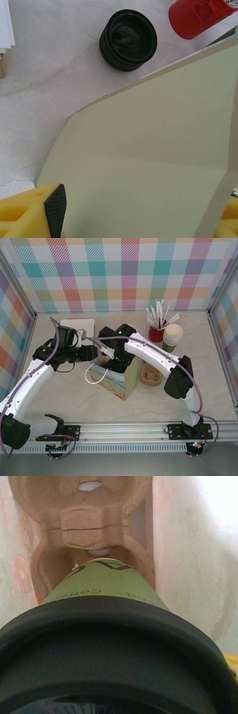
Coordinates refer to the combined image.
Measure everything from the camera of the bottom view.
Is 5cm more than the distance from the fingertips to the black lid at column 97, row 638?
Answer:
yes
